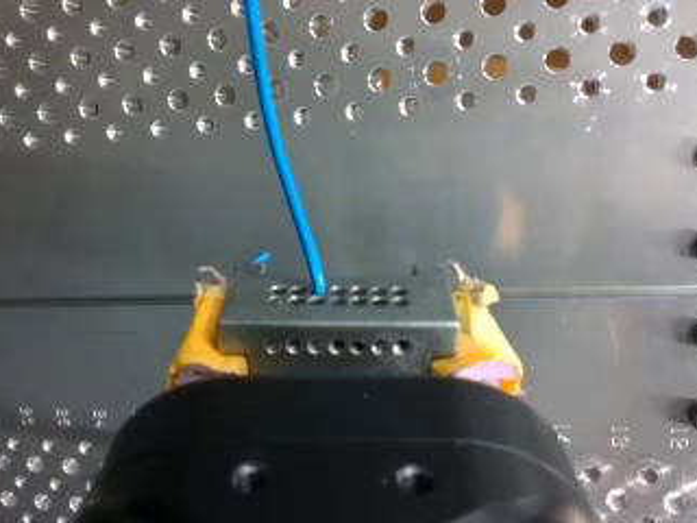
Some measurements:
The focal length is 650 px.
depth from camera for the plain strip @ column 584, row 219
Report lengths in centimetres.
~22.9 centimetres.
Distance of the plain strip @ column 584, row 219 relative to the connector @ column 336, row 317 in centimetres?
~14.3 centimetres.
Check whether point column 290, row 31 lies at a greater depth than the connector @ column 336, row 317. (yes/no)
Yes.
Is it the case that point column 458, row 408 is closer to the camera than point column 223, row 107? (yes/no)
Yes.
